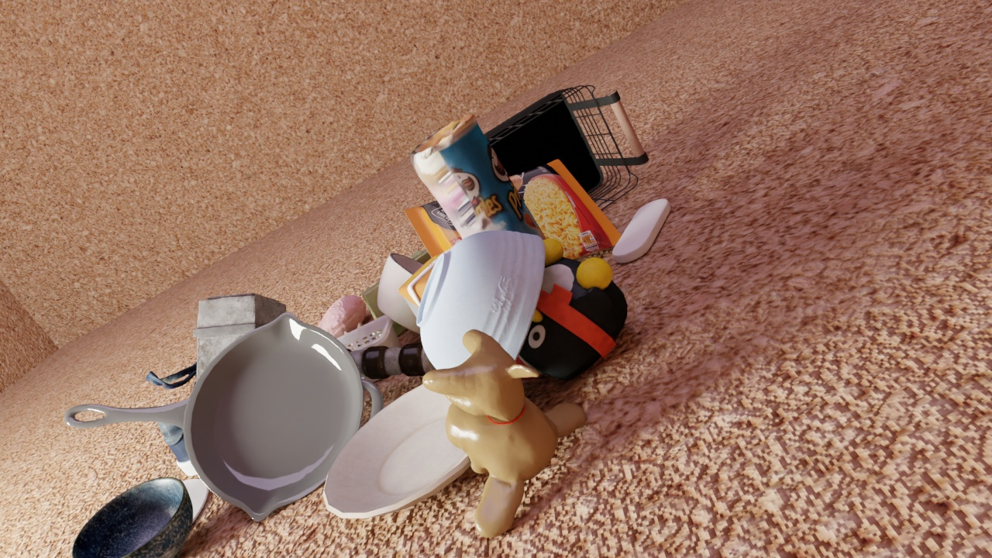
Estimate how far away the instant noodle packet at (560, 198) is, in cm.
85.9
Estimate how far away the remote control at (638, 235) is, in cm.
83.8
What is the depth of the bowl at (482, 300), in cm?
61.3
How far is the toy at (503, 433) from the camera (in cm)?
52.0
